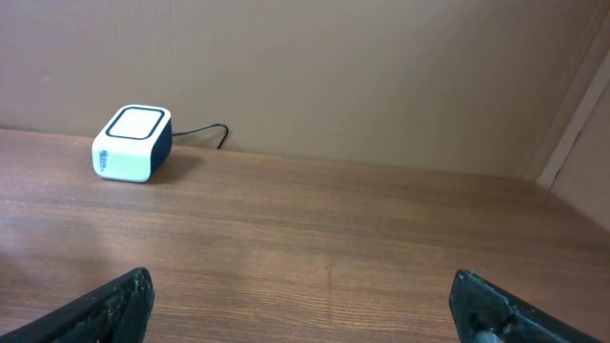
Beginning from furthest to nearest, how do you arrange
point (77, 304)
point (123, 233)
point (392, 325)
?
point (123, 233)
point (392, 325)
point (77, 304)

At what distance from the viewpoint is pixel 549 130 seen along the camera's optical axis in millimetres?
618

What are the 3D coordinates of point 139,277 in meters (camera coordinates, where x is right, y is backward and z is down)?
(-0.046, -0.088, 0.031)

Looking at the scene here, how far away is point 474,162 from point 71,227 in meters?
0.708

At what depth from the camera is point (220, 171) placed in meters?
0.547

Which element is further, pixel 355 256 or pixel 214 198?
pixel 214 198

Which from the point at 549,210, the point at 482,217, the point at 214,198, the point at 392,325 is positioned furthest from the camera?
the point at 549,210

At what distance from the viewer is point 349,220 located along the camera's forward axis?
0.455m

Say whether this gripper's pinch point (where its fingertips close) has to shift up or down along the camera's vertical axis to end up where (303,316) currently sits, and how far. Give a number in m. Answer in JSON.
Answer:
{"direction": "down", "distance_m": 0.107}

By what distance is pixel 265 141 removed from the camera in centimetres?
62.9

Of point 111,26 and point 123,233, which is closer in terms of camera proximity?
point 123,233

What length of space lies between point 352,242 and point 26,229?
0.397m

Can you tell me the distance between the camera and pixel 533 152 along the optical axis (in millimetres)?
640

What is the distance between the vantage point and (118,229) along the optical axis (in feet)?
1.247

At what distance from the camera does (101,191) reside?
0.447m

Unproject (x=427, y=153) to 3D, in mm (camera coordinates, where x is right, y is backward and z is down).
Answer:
(261, -642, -35)

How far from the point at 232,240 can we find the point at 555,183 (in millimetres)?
666

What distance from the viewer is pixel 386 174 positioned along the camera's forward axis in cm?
61.3

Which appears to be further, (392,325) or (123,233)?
(123,233)

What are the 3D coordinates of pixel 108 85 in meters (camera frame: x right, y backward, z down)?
(-0.366, -0.579, -0.162)

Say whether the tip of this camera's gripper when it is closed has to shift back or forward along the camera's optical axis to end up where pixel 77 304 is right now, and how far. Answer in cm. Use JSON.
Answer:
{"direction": "back", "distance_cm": 2.7}

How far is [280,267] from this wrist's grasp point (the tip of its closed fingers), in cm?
27.2

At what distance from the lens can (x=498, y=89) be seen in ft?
1.915

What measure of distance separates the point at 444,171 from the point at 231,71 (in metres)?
0.482

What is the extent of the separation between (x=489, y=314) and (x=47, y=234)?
44.7 cm

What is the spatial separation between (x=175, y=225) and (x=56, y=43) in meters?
0.431

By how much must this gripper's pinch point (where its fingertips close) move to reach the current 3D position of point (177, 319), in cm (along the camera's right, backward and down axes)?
(-11.3, -18.6, 10.1)
